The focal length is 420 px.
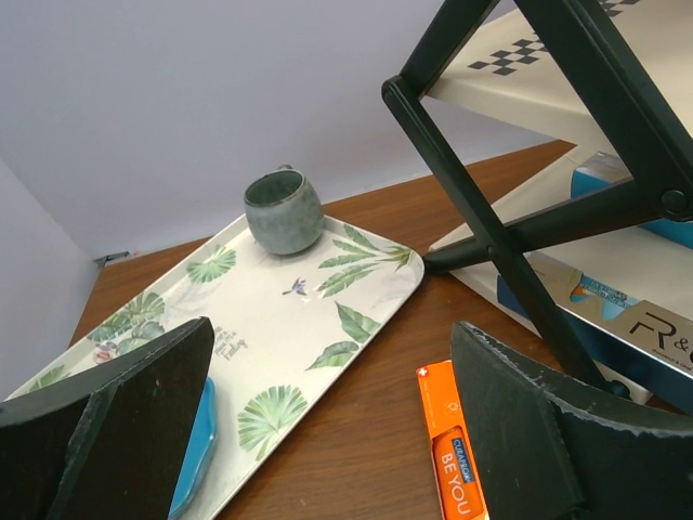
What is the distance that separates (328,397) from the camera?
40.0cm

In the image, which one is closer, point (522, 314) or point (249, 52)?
point (522, 314)

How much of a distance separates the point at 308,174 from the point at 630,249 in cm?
42.5

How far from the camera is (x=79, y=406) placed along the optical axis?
77 millimetres

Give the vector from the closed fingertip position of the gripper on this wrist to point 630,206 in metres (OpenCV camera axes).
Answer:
(0.154, -0.054, 0.072)

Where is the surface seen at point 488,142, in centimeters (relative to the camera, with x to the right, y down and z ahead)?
(20.7, -18.4, 64.2)

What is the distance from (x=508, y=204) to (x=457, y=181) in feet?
0.663

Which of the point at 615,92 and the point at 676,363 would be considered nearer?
the point at 615,92

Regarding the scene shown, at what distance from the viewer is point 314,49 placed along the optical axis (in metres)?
0.528

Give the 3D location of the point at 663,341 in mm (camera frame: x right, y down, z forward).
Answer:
(218, 55, 294)

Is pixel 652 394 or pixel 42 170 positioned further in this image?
pixel 42 170

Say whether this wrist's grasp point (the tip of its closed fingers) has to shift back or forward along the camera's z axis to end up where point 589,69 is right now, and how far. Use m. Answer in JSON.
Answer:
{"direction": "forward", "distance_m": 0.044}

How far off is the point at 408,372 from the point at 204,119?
1.386 ft

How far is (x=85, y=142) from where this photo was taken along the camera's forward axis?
0.562m

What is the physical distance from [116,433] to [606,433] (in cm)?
9.1

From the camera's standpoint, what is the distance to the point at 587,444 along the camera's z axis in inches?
2.56

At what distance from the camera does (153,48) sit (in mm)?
503

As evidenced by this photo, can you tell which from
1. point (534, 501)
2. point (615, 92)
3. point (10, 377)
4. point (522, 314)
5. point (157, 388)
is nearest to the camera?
point (534, 501)

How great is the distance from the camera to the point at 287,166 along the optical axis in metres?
0.568

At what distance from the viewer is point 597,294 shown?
335mm

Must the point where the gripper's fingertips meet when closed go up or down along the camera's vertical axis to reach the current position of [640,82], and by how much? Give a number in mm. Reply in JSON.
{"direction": "up", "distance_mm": 103}

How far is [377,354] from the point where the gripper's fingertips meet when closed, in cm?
28.3

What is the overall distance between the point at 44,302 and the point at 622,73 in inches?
26.56

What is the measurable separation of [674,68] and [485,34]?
0.501ft

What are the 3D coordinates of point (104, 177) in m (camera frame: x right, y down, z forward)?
(-0.354, -0.122, 0.595)

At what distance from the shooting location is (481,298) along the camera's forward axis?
1.449 feet

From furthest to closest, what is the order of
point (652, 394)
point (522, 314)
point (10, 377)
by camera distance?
point (10, 377) → point (522, 314) → point (652, 394)
